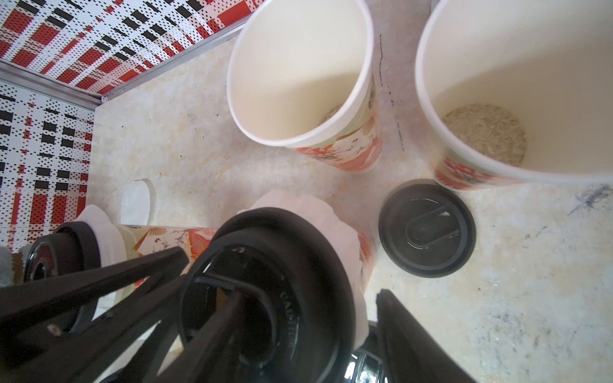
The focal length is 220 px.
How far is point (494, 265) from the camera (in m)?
0.203
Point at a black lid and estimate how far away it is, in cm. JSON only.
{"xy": [426, 222], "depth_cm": 21.6}
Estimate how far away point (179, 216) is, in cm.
39.7
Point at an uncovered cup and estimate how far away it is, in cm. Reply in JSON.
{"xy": [301, 81], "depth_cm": 18.1}
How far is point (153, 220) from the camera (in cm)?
42.8
